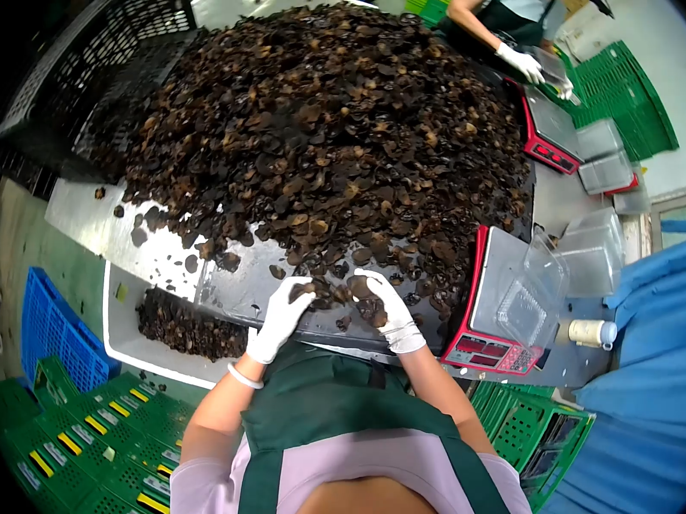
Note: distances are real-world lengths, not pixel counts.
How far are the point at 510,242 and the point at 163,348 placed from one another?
1.16 metres

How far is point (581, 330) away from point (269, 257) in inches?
37.76

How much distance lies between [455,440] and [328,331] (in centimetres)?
33.9

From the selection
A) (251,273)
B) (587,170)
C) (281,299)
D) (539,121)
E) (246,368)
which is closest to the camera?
(246,368)

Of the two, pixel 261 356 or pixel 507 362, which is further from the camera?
pixel 507 362

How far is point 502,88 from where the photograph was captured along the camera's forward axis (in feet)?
2.30

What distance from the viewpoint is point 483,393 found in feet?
2.43

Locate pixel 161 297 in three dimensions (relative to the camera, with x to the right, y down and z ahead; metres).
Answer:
(-0.742, 0.159, 0.880)

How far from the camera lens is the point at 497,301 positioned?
0.47 m

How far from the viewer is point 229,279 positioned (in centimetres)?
49.5

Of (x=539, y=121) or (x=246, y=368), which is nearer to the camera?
(x=246, y=368)

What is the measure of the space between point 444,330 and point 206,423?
20.36 inches

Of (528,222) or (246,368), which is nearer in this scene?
(246,368)

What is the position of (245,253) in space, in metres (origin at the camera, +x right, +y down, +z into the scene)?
(-0.198, -0.007, 0.511)

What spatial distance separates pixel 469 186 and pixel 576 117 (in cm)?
126.9

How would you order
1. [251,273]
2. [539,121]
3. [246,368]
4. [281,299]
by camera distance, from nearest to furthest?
[246,368]
[281,299]
[251,273]
[539,121]

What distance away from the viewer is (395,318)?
1.432 feet

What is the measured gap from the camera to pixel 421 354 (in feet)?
1.36

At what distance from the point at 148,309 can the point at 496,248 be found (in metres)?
1.20

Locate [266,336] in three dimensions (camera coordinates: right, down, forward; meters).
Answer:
(-0.132, 0.134, 0.421)

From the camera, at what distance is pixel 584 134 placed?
66.2 cm

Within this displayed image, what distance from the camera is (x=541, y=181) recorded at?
2.372 feet

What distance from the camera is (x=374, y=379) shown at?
0.39 m
